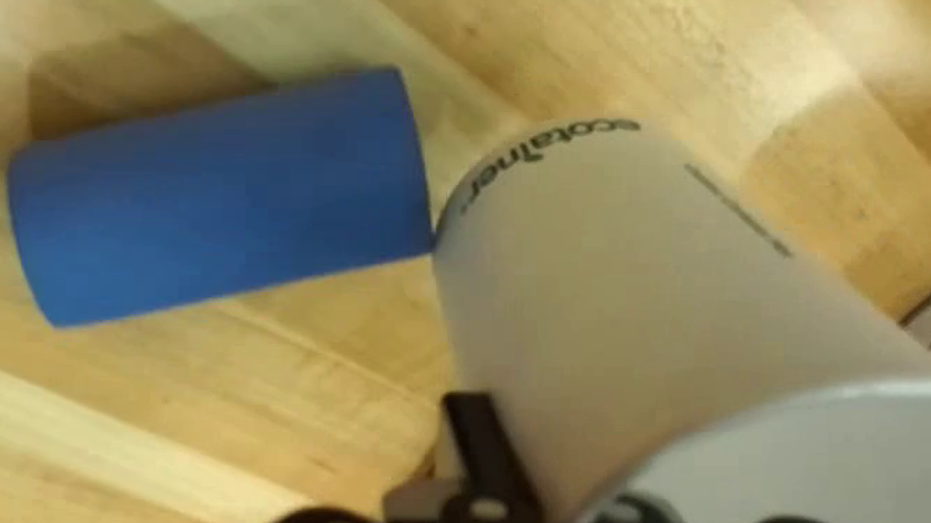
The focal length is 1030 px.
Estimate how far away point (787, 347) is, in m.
0.127
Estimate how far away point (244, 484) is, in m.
0.305
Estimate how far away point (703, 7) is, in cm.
20.8
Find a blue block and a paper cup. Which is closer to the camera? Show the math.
Blue block: at (247, 194), depth ≈ 18.1 cm
Paper cup: at (701, 379), depth ≈ 12.6 cm
Depths: 12.6 < 18.1
Closer to the camera: paper cup
